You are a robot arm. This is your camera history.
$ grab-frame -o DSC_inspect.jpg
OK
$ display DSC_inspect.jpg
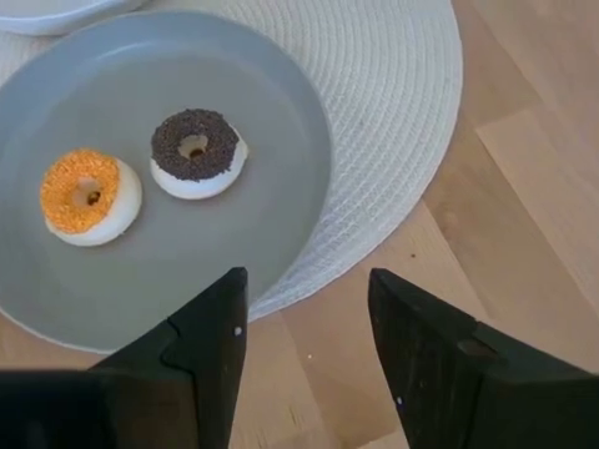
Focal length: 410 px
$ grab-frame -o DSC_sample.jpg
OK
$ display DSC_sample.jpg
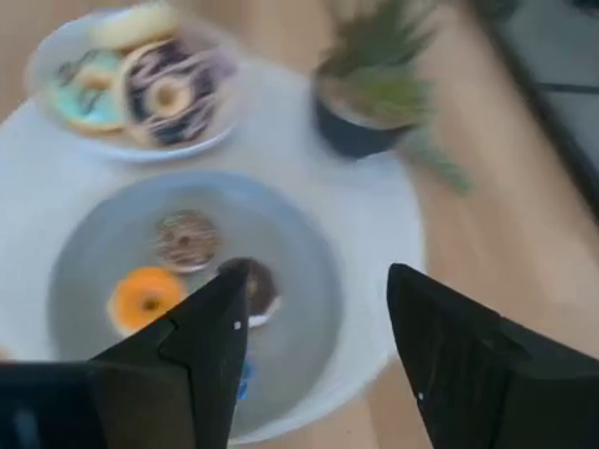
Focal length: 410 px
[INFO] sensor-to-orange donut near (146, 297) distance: 9.9 inches.
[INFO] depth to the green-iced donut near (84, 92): 12.5 inches.
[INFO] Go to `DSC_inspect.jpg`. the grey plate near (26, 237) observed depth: 8.1 inches.
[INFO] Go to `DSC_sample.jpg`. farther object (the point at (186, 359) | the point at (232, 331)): The point at (232, 331).
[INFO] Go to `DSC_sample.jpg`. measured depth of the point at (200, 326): 2.9 inches.
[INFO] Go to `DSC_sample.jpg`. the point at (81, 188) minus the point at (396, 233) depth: -2.3 inches.
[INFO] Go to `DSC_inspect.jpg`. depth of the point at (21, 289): 7.3 inches.
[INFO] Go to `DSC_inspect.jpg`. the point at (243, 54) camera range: 9.5 inches.
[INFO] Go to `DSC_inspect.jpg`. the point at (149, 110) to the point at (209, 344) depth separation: 6.6 inches.
